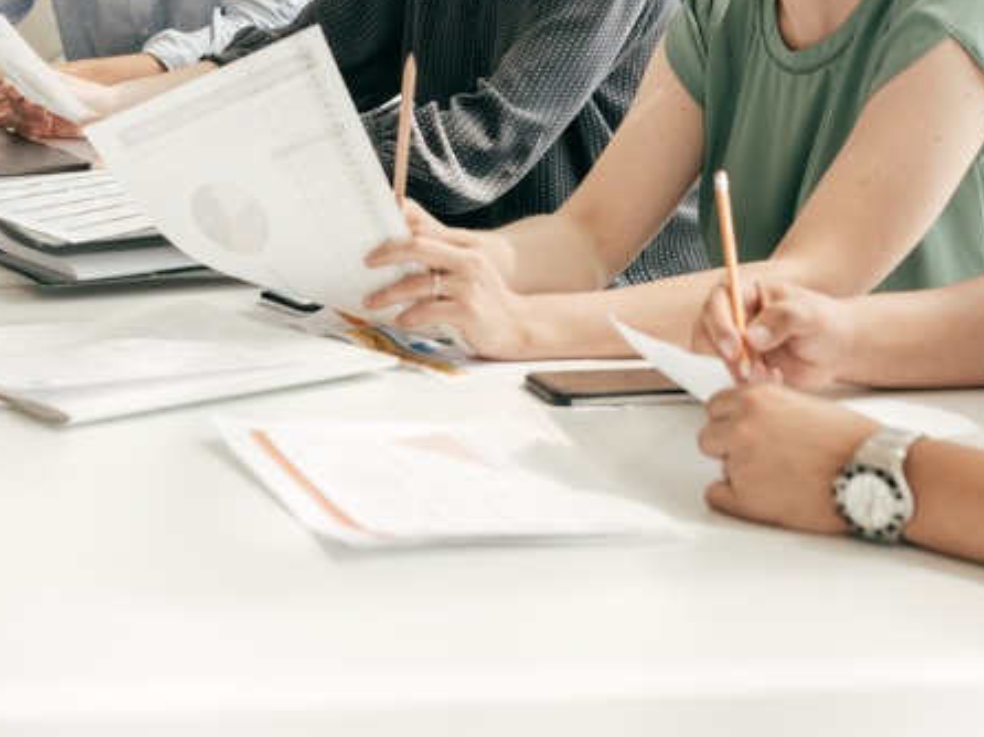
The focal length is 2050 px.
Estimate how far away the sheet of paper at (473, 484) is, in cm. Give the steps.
Opposite edges: (217, 426), (673, 531)
Physical size ~ 32.4 cm
Apparent size = sqrt((673 - 217)**2 + (531 - 426)**2) = 468 px
Distance = focal length * physical size / apparent size = 2050 * 32.4 / 468 = 141.9 cm
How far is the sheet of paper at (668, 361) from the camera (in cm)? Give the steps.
Opposite edges: (619, 334), (735, 377)
Physical size ~ 9.1 cm
Apparent size = sqrt((735 - 619)**2 + (377 - 334)**2) = 124 px
Distance = focal length * physical size / apparent size = 2050 * 9.1 / 124 = 150.4 cm
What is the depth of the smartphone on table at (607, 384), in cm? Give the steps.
Opposite edges: (525, 389), (676, 383)
Physical size ~ 12.3 cm
Apparent size = sqrt((676 - 525)**2 + (389 - 383)**2) = 151 px
Distance = focal length * physical size / apparent size = 2050 * 12.3 / 151 = 167.0 cm
